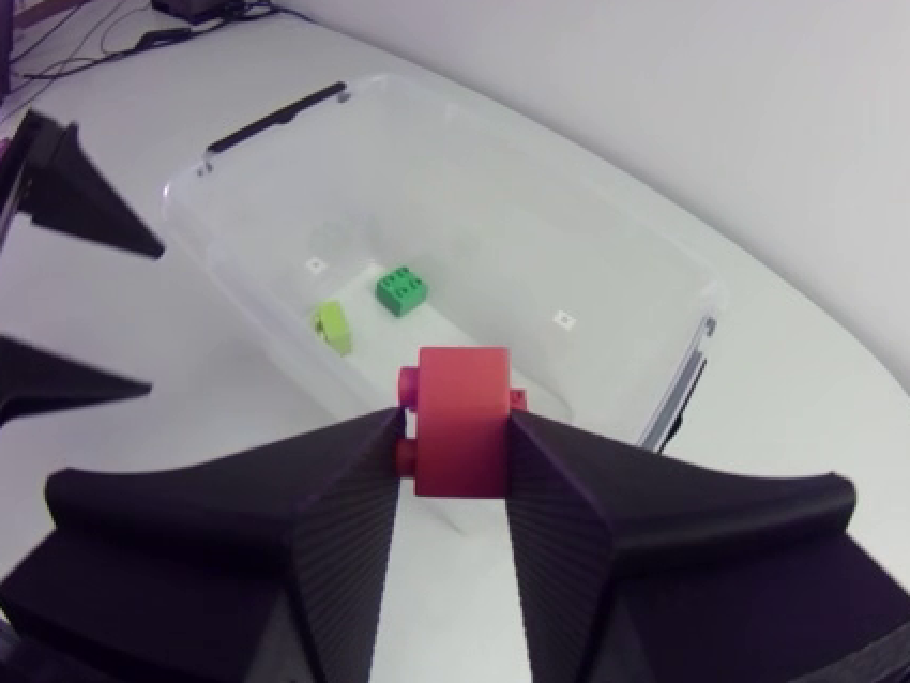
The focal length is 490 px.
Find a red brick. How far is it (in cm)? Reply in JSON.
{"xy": [461, 420], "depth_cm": 10.0}
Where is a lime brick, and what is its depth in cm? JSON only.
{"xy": [335, 324], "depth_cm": 36.3}
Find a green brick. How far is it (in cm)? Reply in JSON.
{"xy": [403, 287], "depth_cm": 40.5}
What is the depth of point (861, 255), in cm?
44.1
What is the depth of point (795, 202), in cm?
47.4
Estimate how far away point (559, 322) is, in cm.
34.0
